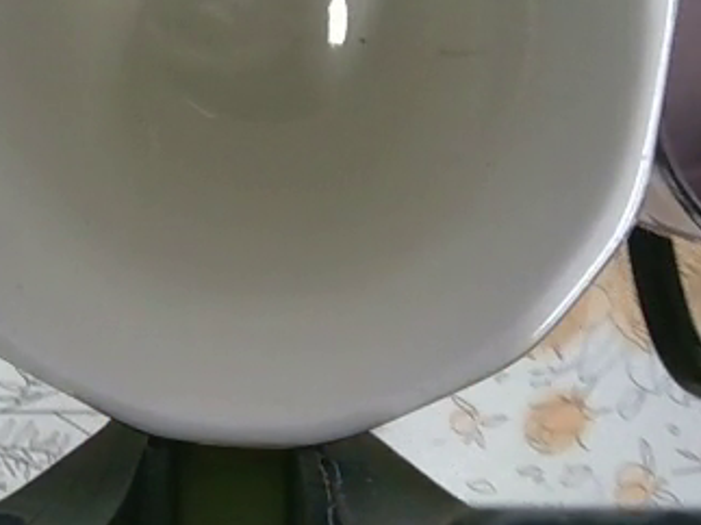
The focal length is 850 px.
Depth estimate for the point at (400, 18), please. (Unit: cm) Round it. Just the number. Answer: 11
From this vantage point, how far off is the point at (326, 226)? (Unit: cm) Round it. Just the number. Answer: 11
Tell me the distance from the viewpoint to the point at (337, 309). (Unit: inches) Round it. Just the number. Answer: 4
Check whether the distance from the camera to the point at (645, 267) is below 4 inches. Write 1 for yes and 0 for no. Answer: 0
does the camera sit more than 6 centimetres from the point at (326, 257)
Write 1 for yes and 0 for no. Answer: 1
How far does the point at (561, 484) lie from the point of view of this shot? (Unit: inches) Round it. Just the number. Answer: 11
